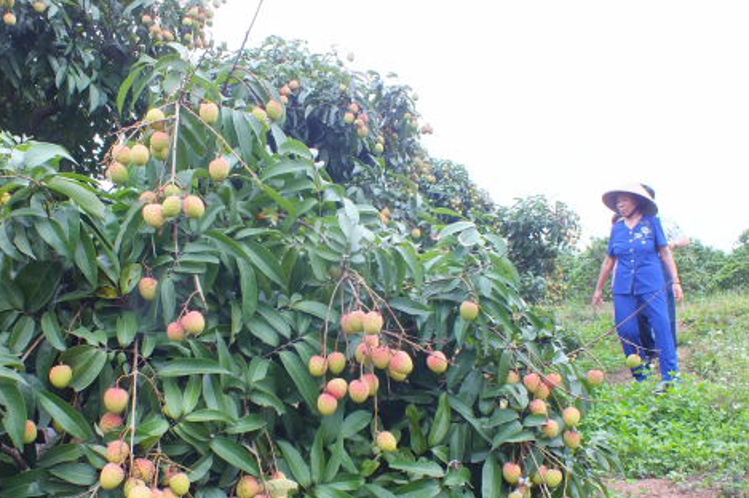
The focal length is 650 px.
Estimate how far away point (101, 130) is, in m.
4.53
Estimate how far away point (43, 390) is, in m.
1.81
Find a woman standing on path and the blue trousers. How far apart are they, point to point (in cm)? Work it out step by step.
Woman standing on path: pixel (639, 276), depth ~ 498.7 cm
Blue trousers: pixel (657, 329), depth ~ 488.6 cm
Offset in the image plane ~ 40.8 cm
Depth offset = 498.7 - 488.6 = 10.1 cm
Total distance = sqrt(offset in the image plane**2 + depth offset**2) = sqrt(40.8**2 + 10.1**2) = 42.0 cm
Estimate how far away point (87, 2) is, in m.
4.02
